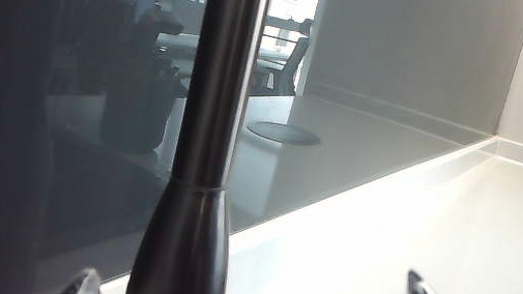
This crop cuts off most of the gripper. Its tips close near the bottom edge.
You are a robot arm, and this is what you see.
Question: How far does the hand need to go straight ahead to be even with the faucet stem near (213,109)?
Options: 1.7 in | 0.8 in | 0.4 in | 3.7 in
Answer: 3.7 in

Question: Is the gripper lined up with the faucet stem near (213,109) to within 1.5 in?
Options: No | Yes
Answer: Yes

